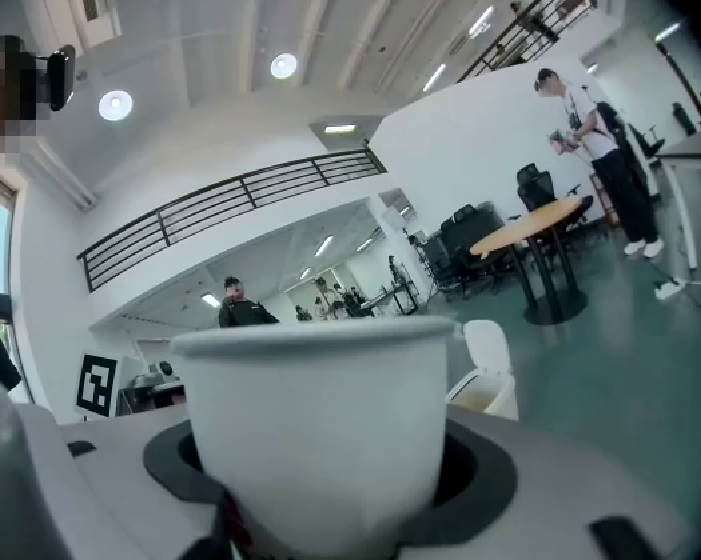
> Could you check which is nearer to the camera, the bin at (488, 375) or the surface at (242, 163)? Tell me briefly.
It looks like the bin at (488, 375) is nearer.
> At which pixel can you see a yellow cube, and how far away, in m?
I don't see the yellow cube anywhere in the frame.
